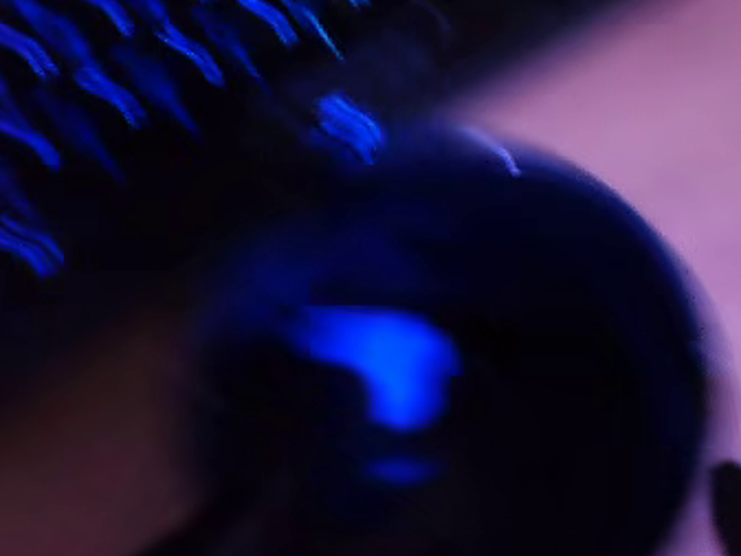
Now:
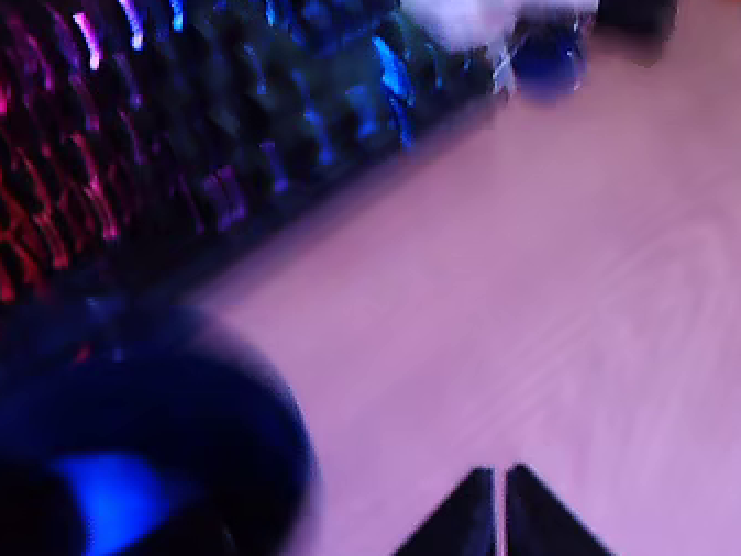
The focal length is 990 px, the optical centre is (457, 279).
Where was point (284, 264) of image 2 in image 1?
[623, 36]
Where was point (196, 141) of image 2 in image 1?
out of view
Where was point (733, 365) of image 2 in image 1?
out of view
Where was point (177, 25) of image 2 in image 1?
out of view
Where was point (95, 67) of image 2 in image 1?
out of view
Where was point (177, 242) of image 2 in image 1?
out of view
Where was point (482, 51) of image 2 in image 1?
out of view
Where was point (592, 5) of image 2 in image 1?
out of view
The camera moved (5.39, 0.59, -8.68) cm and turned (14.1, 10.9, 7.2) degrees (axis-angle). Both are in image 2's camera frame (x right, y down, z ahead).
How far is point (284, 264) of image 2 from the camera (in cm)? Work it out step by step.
Match in image 1: (623, 36)
Lens distortion: small
Corrected for the turn = (623, 36) rotated by (-14.1, -10.9, -7.2) degrees = (415, 279)
Parallax in x = 415 - 284 = 131 px
Pixels from centre = 415 - 457 = -42 px
Depth = (focal length * move right - pixels from centre * move ahead) / parallax = (990 * 5.39 - (-42) * (-8.68)) / 131 = (5336.1 - 364.56) / 131 = 4971.54 / 131 = 38.0 cm
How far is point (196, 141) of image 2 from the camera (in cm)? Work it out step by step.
Match in image 1: out of view, so can't triangulate
Depth by eye ~ 35.3 cm
